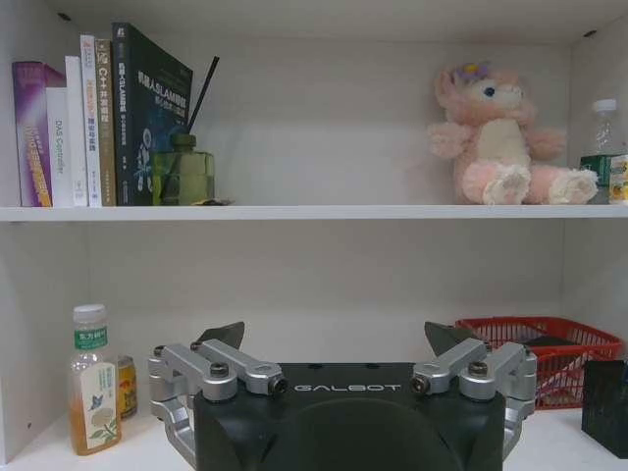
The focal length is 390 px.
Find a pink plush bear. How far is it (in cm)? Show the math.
Position in the image: (489, 136)
Edges: (429, 133), (562, 133)
Apparent span = 562 − 429 = 133 px
Physical span ≈ 24.1 cm
Depth = focal length × physical span ÷ apparent span = 390 × 24.1 ÷ 133 = 70.7 cm
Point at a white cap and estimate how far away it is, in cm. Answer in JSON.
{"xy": [90, 313], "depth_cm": 54.3}
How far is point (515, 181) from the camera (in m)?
0.569
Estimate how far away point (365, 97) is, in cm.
75.8
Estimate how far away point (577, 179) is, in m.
0.587
